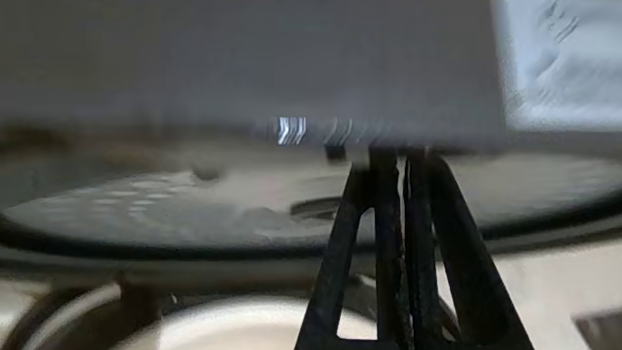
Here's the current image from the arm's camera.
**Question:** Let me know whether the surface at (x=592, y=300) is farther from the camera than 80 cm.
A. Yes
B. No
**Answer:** B. No

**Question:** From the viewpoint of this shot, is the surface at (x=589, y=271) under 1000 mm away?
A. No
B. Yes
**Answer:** B. Yes

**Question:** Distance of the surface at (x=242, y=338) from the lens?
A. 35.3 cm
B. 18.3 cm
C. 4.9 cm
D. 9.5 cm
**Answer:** A. 35.3 cm

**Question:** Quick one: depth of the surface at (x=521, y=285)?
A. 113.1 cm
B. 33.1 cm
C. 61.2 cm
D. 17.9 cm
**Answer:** C. 61.2 cm

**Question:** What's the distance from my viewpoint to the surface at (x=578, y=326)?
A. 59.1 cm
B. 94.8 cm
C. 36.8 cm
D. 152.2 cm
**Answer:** A. 59.1 cm

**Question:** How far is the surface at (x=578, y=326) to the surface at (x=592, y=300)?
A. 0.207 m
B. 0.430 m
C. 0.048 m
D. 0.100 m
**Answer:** C. 0.048 m

